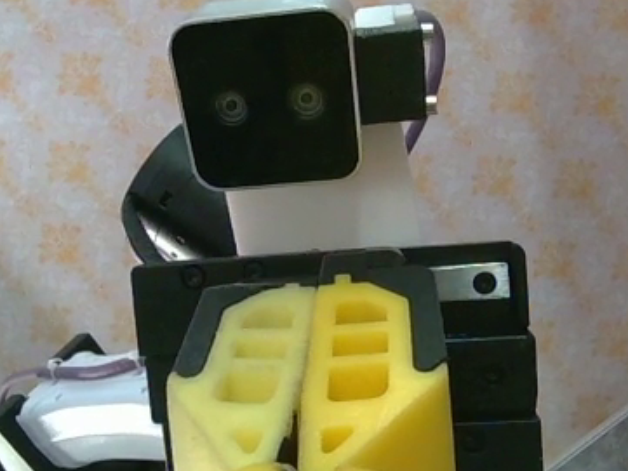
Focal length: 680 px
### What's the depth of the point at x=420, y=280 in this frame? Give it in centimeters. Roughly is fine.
about 15 cm

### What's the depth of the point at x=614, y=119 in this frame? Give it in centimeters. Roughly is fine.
about 76 cm

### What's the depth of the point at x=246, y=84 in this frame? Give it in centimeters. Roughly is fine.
about 16 cm

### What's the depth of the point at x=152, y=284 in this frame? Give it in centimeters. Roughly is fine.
about 18 cm

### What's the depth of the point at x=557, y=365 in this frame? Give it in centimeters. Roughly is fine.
about 81 cm

